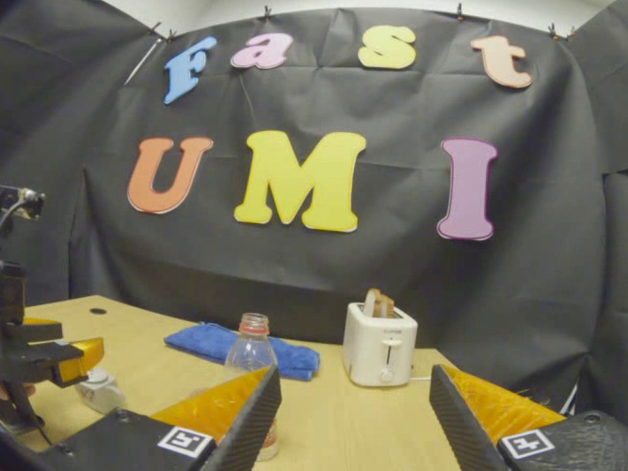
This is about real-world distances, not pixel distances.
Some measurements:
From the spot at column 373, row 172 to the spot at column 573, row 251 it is 60.6 cm.
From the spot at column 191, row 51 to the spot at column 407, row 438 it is 169.9 cm.
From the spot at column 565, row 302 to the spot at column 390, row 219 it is 54.8 cm.
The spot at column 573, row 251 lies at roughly 56.8 cm from the camera.
